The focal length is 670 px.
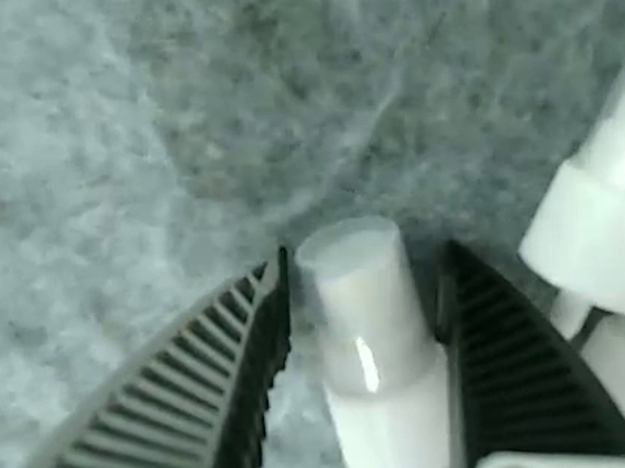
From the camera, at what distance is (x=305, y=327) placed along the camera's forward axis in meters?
0.12

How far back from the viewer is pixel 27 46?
103 mm

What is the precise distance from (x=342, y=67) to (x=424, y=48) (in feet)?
0.04

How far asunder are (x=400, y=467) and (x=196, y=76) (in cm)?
6.8

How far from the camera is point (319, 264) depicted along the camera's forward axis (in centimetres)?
10.1

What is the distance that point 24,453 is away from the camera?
0.457ft

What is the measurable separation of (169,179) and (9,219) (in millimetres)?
28

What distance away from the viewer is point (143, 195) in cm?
11.3

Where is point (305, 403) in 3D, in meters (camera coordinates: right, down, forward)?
(-0.001, 0.032, 0.130)

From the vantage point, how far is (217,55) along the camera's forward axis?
0.333 ft

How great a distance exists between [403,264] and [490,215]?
2.0 cm

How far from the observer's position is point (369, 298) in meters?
0.10

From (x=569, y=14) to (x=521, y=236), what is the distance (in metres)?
0.04

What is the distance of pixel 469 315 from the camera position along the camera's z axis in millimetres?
100

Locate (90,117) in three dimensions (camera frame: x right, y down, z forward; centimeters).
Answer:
(-3.5, -1.8, 10.7)

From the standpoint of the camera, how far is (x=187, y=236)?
115 millimetres

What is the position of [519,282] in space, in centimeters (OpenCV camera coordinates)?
(3.6, 0.9, 11.6)
